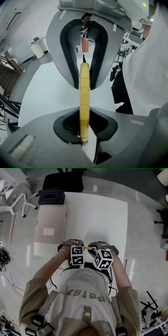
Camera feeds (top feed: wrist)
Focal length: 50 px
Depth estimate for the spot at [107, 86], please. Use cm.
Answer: 23.5 cm.
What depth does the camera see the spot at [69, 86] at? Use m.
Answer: 0.255 m.
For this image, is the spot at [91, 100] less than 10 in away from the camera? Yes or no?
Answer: Yes.
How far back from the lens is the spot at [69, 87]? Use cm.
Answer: 25.2 cm.
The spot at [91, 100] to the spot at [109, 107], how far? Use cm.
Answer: 8.4 cm.
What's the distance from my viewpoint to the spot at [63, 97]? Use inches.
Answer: 8.9 in.
